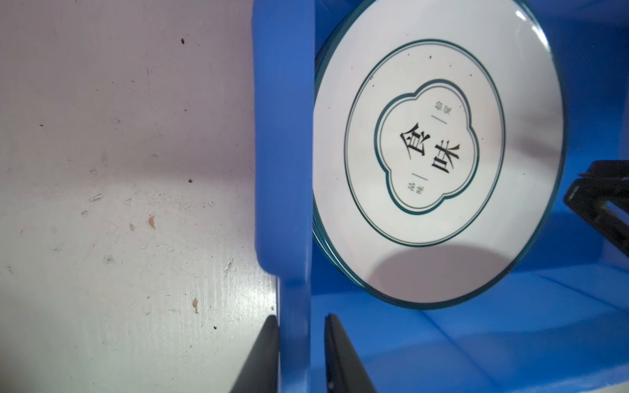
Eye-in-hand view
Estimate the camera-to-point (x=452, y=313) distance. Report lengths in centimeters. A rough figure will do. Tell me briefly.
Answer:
The estimated depth of point (x=452, y=313) from the camera is 18 cm.
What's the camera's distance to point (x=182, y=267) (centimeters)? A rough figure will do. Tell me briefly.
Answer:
The camera sees point (x=182, y=267) at a depth of 17 cm.
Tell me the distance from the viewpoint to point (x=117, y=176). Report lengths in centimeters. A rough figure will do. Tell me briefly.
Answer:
Point (x=117, y=176) sits 15 cm from the camera.
